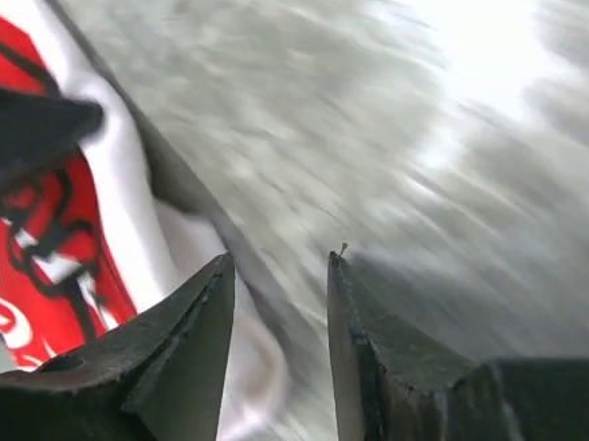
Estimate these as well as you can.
The shirt @ (59,219) is less than 50 centimeters from camera, true? (Y/N)
Y
Distance of pixel (544,271) from the lens? In centimetres, please. Tell me briefly.
Seen from the camera, pixel (544,271) lies at a depth of 11.0 centimeters.
How far do you reckon pixel (544,271) is from the shirt @ (59,219)? In centimetres, please. Tell me briefly.
The Euclidean distance from pixel (544,271) to the shirt @ (59,219) measures 19.0 centimeters.
